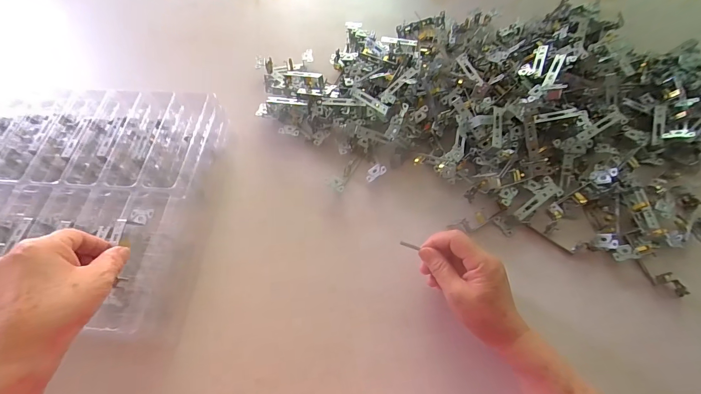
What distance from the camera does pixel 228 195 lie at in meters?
0.51

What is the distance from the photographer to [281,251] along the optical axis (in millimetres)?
474

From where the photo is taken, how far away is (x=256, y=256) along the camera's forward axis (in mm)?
473

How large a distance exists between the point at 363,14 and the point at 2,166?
666 mm

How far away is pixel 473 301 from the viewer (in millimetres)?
358

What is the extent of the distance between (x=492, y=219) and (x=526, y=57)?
0.930ft

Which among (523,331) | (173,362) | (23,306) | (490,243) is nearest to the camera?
(23,306)

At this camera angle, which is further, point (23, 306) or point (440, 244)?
point (440, 244)

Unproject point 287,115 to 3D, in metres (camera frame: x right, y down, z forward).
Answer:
(-0.106, -0.135, 0.565)

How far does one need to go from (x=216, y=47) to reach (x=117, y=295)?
1.762ft

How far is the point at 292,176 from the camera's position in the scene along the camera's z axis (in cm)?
52.0

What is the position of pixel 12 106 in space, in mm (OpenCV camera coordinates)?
(-566, -151, 569)

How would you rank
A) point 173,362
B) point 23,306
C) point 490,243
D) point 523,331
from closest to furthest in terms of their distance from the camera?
point 23,306, point 523,331, point 173,362, point 490,243

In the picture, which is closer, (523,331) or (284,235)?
(523,331)

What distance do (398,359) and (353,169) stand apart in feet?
0.89

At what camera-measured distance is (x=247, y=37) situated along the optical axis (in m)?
0.71

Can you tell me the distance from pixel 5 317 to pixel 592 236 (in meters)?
0.61

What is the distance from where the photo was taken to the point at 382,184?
51.8cm

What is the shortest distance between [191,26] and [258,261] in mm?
556

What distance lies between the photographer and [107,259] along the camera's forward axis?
0.32 m

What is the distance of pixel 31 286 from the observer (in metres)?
0.26

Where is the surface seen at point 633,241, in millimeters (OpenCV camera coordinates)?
(377, 60, 453)
